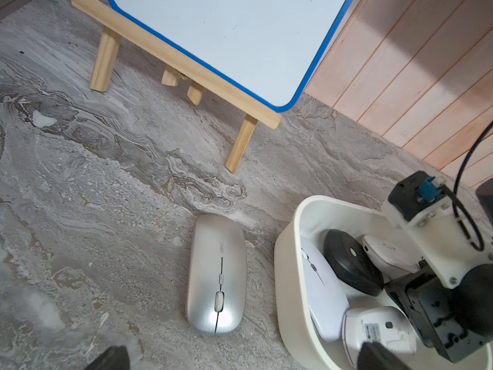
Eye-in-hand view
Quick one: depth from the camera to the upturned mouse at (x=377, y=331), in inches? 9.5 in.
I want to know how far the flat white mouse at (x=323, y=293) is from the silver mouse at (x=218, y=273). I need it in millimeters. 115 mm.
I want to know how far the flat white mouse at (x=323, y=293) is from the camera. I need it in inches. 10.0 in.
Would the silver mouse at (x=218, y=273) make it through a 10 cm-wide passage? Yes.
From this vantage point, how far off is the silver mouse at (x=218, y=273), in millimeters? 221 mm.
